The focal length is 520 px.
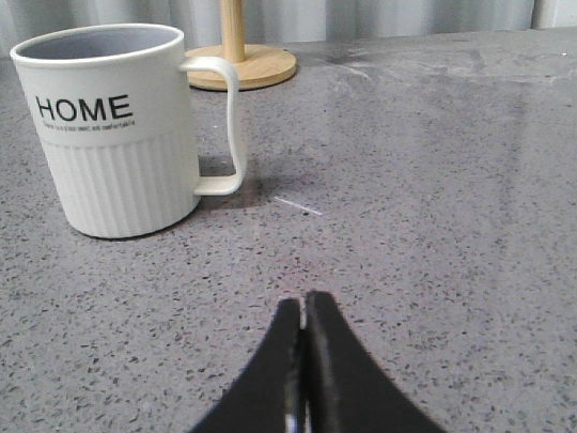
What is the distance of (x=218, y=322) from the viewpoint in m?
0.221

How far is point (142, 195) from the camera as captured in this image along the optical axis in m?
0.269

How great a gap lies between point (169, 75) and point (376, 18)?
0.472 metres

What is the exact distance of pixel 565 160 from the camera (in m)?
0.332

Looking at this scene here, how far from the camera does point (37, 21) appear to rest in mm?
632

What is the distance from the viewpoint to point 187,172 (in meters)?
0.283

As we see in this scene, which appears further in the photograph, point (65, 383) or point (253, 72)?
point (253, 72)

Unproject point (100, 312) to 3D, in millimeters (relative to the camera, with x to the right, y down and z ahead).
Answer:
(-81, 41, 231)

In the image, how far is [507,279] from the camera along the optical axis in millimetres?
233

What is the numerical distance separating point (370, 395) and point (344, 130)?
0.331m

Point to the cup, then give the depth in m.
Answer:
(119, 129), 0.245 m

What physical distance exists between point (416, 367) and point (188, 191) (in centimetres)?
15.5

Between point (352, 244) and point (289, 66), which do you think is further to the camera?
point (289, 66)

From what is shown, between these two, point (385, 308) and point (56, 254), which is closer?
point (385, 308)

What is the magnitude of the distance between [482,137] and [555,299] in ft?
0.588

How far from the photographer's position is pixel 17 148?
0.393m

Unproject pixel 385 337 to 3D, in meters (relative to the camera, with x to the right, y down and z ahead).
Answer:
(0.038, 0.047, 0.207)

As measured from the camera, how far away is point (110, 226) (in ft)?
0.905
